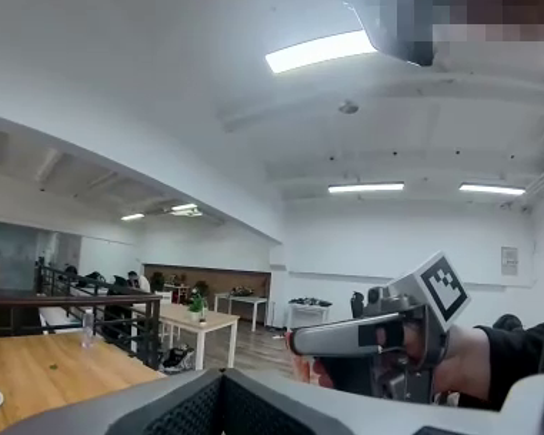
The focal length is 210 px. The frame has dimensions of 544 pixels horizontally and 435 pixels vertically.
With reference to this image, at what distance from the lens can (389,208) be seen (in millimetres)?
4316

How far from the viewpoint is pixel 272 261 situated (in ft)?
15.536

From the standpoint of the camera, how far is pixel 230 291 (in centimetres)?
510.8

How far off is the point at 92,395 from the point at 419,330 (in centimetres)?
99.1

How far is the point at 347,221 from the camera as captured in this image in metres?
4.495

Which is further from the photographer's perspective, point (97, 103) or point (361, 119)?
point (361, 119)

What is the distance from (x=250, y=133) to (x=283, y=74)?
1.054 meters

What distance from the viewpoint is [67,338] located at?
792mm

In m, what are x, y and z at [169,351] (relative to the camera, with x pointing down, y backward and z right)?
(1.753, -2.252, -1.316)

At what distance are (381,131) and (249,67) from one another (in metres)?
1.915

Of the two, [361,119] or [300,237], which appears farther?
[300,237]

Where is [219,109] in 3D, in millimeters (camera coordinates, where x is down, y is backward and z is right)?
(-1493, -2820, -654)

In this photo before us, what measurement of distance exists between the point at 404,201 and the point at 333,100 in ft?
9.138

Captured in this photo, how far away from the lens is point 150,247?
608.2 centimetres

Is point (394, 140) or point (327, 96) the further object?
point (394, 140)

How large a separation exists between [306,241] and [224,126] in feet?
9.212

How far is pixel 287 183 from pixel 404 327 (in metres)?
4.169

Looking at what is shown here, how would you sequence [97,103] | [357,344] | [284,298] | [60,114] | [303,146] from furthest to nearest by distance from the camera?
[284,298], [303,146], [97,103], [60,114], [357,344]

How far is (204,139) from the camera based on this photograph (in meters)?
2.588

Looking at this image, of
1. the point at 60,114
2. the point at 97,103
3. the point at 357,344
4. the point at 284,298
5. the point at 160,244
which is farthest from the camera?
the point at 160,244

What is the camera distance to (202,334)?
5.630ft

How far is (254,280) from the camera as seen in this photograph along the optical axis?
5022 millimetres

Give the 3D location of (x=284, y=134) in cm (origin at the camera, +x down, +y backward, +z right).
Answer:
(-121.9, -323.5, 20.9)
